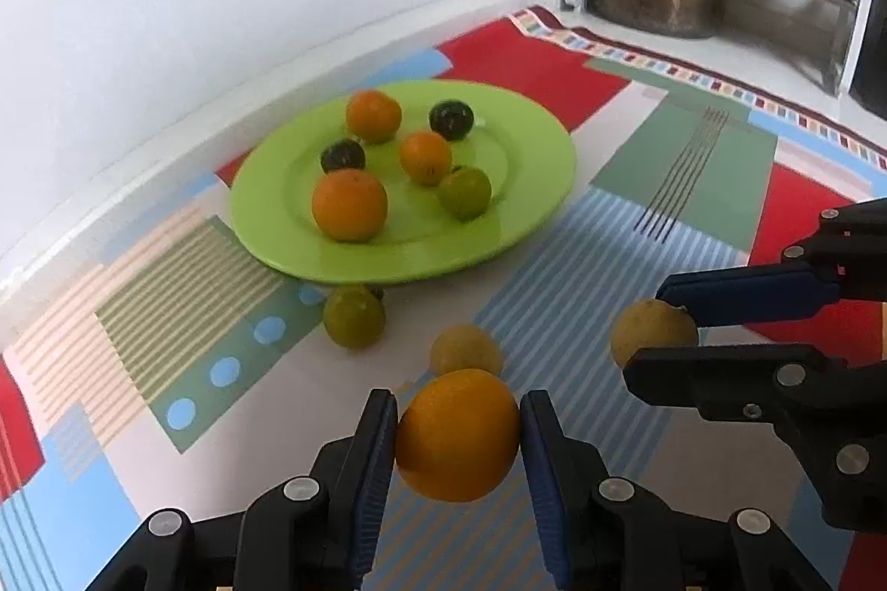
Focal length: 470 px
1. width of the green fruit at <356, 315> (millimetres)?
The green fruit at <356, 315>: about 28 mm.
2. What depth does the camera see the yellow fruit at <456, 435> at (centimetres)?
I'd estimate 10.6 cm.
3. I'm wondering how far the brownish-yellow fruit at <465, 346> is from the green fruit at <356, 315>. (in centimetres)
The distance is about 5.1 cm.
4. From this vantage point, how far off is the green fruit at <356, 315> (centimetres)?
Its depth is about 19.6 cm.
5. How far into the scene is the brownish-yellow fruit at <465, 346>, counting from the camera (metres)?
That's 0.178 m.
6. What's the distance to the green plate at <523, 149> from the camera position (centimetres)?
Roughly 29.0 cm.
